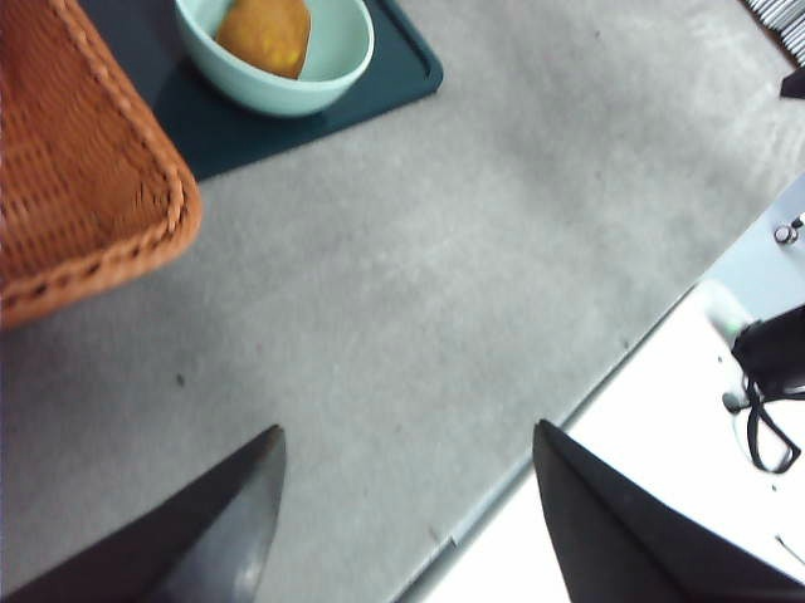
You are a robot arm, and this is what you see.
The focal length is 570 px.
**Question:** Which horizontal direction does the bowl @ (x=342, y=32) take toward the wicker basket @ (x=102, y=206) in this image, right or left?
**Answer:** Left.

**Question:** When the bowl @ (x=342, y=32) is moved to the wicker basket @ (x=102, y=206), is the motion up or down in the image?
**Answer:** Down.

